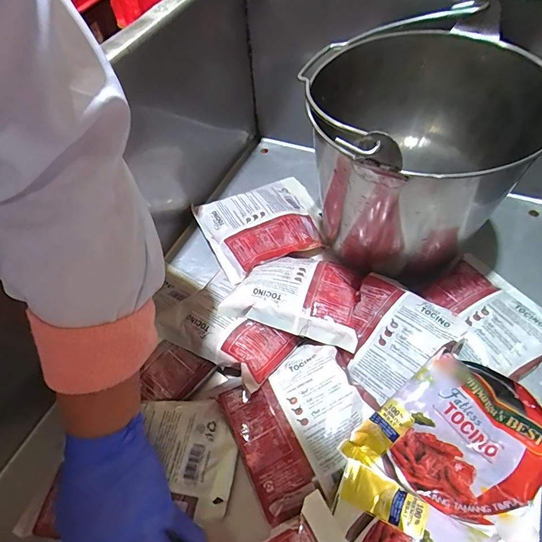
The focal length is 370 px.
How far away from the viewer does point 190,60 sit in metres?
0.583

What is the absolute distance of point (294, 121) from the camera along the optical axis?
55.1 cm

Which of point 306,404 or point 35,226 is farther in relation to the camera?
point 306,404

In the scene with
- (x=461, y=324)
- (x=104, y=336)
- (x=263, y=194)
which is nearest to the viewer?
(x=104, y=336)

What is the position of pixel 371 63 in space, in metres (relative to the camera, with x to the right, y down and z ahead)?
(0.110, -0.225, 0.412)

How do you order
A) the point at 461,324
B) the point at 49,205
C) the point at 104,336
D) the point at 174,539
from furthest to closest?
the point at 461,324 → the point at 174,539 → the point at 104,336 → the point at 49,205

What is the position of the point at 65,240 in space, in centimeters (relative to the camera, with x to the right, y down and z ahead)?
(-12.4, -1.8, 22.5)

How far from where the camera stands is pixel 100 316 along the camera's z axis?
0.817 feet

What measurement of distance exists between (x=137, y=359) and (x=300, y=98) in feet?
1.323

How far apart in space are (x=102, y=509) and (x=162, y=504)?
0.154 ft

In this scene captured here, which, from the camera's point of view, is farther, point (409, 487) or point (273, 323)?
point (273, 323)

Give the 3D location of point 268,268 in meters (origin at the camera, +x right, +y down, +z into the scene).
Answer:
(-0.003, -0.003, 0.427)

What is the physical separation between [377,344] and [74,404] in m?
0.274

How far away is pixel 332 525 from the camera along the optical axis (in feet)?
0.943

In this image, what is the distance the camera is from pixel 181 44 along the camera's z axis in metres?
0.575

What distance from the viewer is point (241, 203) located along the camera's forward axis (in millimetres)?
499

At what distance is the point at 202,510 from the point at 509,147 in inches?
19.11

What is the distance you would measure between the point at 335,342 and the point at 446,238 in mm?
191

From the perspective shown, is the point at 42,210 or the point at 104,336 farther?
the point at 104,336

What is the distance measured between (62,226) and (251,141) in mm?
451

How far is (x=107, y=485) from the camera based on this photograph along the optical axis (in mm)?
278

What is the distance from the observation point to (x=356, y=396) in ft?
1.142

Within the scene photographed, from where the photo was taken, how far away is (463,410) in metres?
0.315
